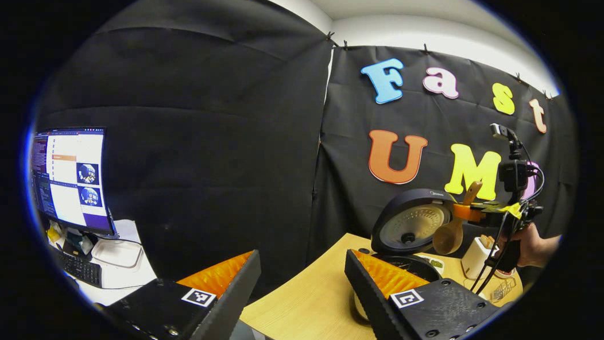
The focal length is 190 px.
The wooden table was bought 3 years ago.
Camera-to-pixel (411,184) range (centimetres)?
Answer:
Approx. 83.9 centimetres.
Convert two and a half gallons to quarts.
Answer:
Two and a half gallons is 10 quarts.
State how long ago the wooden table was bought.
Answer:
3 years ago.
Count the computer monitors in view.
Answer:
There is one computer monitor in view.
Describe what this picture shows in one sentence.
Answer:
A wide-angle view past two gripper jaws shows a wooden table with an open-lidded appliance, a hand holding a device near a wooden spoon, a computer screen on the left, and colourful letters on black curtains.
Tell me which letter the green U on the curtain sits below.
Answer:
The U is orange, not green; it's below the F.
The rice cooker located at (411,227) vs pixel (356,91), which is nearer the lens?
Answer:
The rice cooker located at (411,227).
